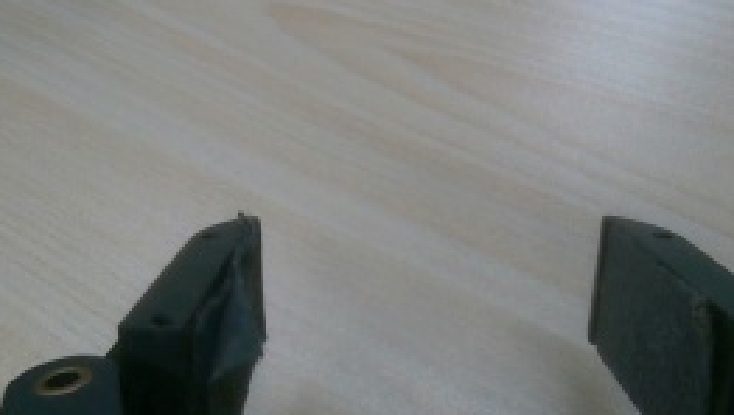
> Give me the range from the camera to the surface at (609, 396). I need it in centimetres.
roughly 11.7 centimetres
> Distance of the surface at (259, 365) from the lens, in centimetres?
roughly 12.6 centimetres
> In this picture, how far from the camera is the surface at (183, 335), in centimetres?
roughly 6.4 centimetres
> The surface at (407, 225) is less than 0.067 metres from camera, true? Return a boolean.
false
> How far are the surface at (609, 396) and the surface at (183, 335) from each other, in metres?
roughly 0.088 metres
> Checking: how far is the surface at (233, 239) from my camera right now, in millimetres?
roughly 86 millimetres
